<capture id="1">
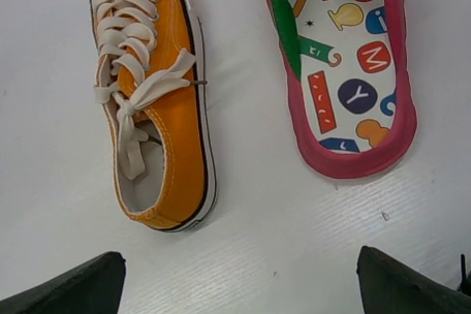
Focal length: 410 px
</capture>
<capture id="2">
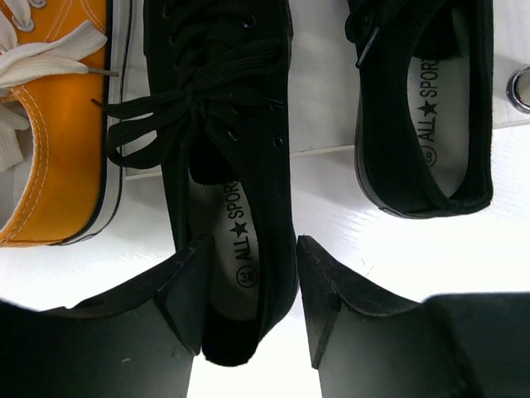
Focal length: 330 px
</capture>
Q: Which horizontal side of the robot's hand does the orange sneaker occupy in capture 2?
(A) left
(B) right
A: (A) left
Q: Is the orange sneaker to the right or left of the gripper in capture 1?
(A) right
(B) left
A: (B) left
